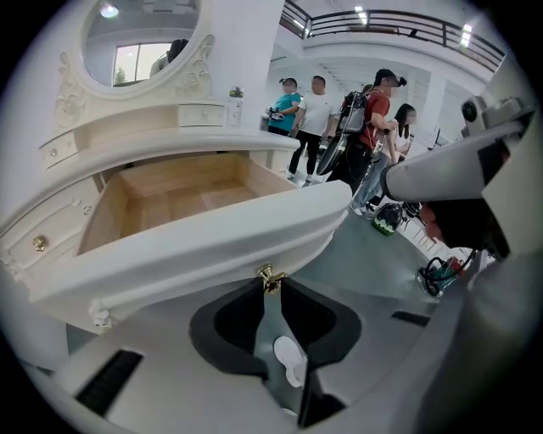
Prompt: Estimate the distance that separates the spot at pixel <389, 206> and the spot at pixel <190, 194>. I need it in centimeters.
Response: 190.2 centimeters.

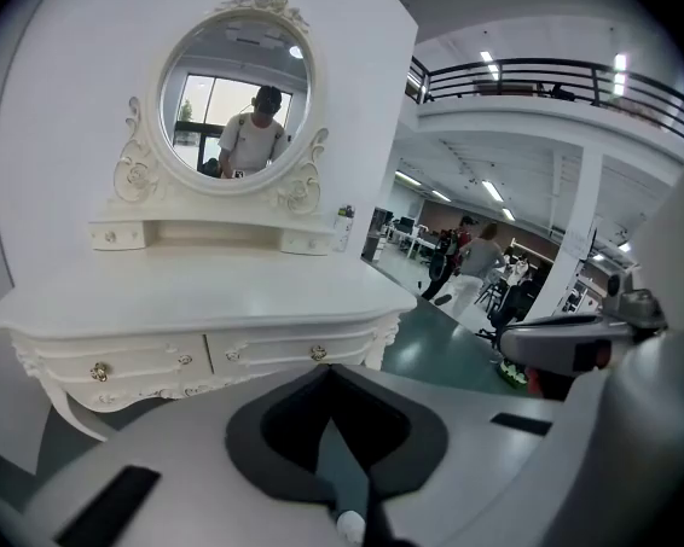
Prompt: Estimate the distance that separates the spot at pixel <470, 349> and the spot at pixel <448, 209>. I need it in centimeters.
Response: 490.3 centimeters.

